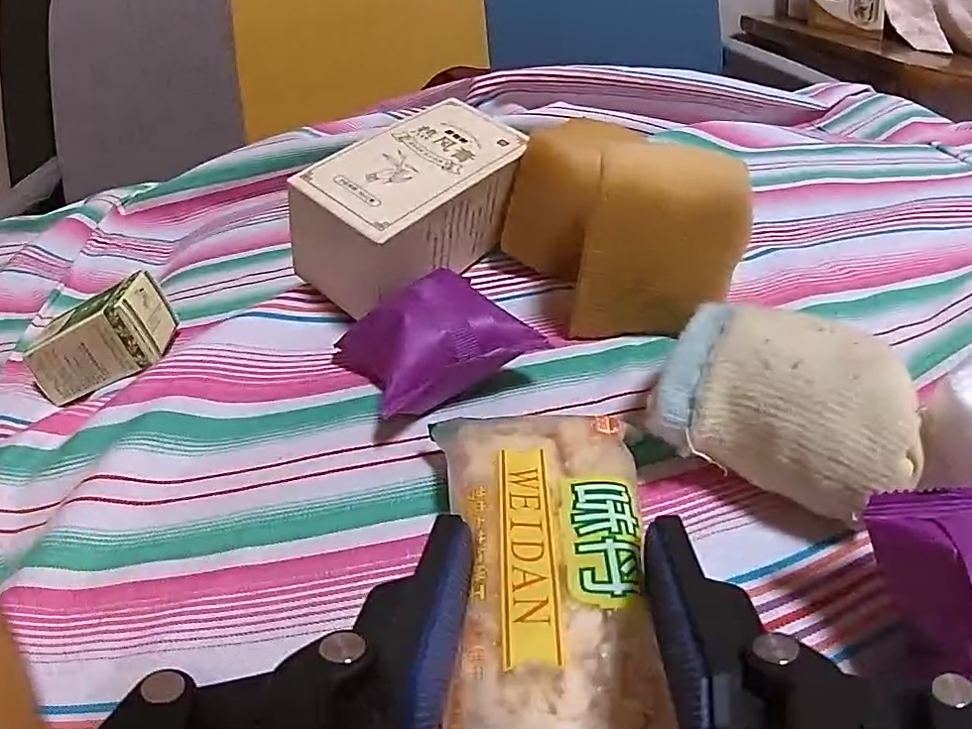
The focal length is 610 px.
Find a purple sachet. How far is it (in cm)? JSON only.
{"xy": [441, 342], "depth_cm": 18.4}
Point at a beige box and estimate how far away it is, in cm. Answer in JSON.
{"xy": [402, 203], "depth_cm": 20.7}
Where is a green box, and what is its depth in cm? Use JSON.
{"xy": [104, 342], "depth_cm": 19.4}
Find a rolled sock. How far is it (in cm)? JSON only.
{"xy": [789, 402], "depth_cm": 14.4}
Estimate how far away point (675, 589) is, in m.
0.10
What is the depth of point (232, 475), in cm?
16.9
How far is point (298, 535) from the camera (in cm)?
15.4
